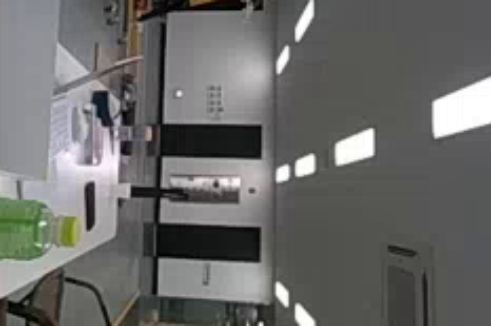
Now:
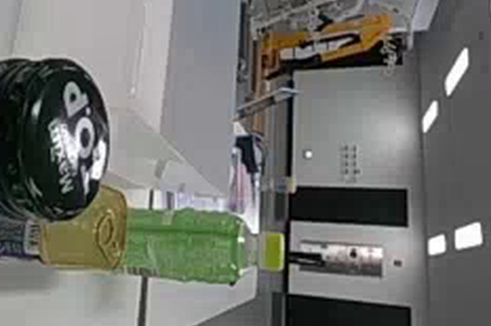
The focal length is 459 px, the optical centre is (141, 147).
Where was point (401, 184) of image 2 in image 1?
[256, 120]
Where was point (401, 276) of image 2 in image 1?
[254, 201]
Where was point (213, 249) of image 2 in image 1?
[18, 234]
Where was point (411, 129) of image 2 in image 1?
[268, 70]
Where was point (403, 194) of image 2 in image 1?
[258, 130]
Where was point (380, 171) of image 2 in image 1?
[240, 109]
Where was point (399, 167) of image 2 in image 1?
[256, 105]
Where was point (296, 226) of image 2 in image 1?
[166, 161]
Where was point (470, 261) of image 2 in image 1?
[306, 187]
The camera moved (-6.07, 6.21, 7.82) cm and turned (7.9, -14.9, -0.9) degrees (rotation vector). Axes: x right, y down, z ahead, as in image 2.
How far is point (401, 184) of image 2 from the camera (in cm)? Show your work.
Match in image 1: (256, 120)
Lens distortion: small
Corrected for the turn = (256, 120) rotated by (-7.9, 14.9, 0.9) degrees = (396, 187)
Disparity in x = 396 − 401 = -5 px, too small to triangulate
Depth by eye ≈ 670.6 cm
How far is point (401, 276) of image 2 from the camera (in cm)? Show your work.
Match in image 1: (254, 201)
Lens distortion: small
Corrected for the turn = (254, 201) rotated by (-7.9, 14.9, 0.9) degrees = (397, 280)
Disparity in x = 397 − 401 = -4 px, too small to triangulate
Depth by eye ≈ 656.9 cm
